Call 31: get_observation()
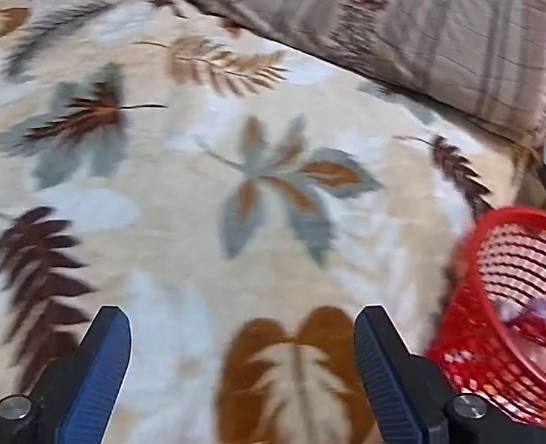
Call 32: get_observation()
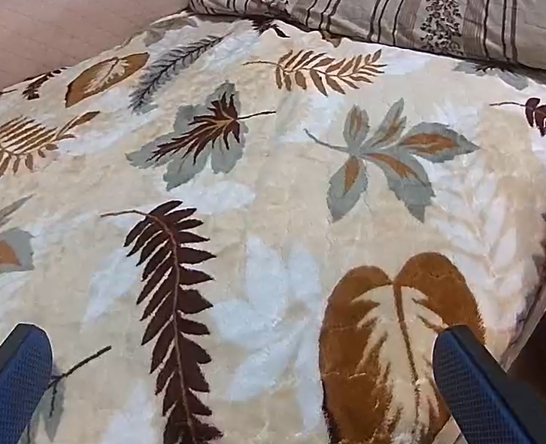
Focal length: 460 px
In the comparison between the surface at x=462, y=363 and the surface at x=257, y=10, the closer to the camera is the surface at x=462, y=363.
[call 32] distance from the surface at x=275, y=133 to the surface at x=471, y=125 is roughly 0.183 m
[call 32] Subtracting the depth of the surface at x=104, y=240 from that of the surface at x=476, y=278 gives -0.048 m.
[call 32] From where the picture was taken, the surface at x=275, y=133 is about 0.420 m away.
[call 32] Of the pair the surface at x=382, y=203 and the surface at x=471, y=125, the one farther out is the surface at x=471, y=125.
